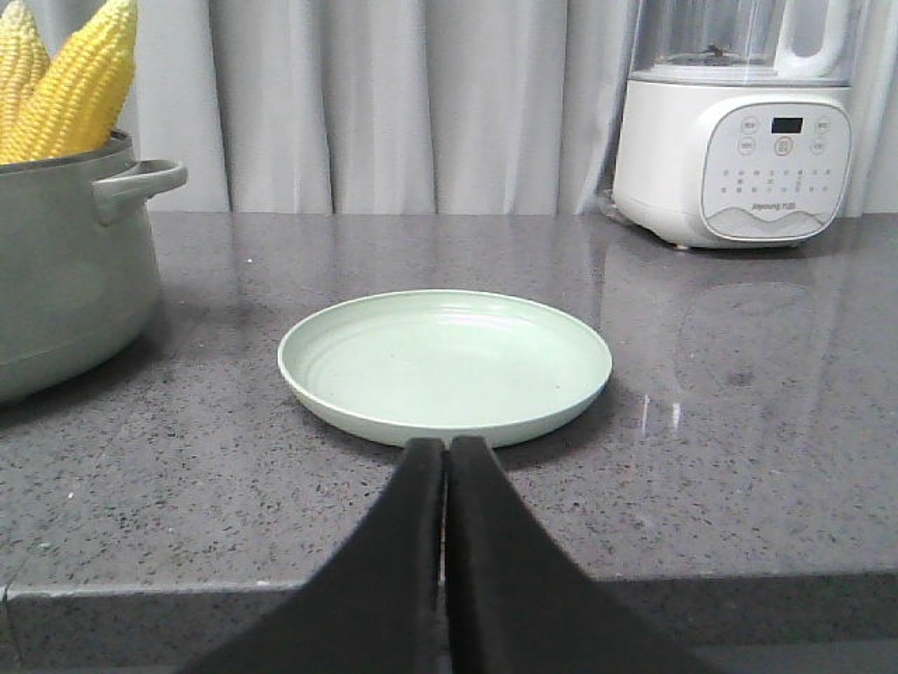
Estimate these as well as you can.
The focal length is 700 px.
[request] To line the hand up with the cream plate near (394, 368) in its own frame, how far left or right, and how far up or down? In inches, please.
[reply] Left by 1.3 inches; down by 4.7 inches.
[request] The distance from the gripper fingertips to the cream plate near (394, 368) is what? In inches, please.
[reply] ~12.6 inches.
